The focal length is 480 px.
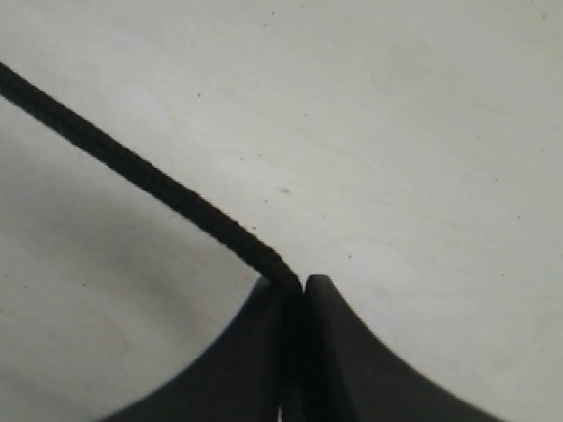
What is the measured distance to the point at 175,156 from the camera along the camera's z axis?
6.96 inches

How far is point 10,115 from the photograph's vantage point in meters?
0.161

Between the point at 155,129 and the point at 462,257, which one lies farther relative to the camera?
the point at 462,257

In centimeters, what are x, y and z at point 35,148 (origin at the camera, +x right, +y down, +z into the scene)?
(-8.3, -2.1, 16.3)

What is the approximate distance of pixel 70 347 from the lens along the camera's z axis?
0.171 metres

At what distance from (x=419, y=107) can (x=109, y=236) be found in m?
0.135

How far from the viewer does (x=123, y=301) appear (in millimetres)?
175

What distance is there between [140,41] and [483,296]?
7.06 inches

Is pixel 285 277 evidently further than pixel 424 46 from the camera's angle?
No

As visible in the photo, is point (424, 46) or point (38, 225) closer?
point (38, 225)

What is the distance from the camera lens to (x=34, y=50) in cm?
16.1

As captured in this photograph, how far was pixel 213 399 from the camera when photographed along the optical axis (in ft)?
0.214

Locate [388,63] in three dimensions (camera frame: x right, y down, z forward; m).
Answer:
(0.044, -0.061, 0.200)

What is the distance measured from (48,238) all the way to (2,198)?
19mm

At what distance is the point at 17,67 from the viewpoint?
0.526ft

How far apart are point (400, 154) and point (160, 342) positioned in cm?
12.2

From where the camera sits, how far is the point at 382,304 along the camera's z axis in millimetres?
205

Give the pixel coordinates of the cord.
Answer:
(144, 176)
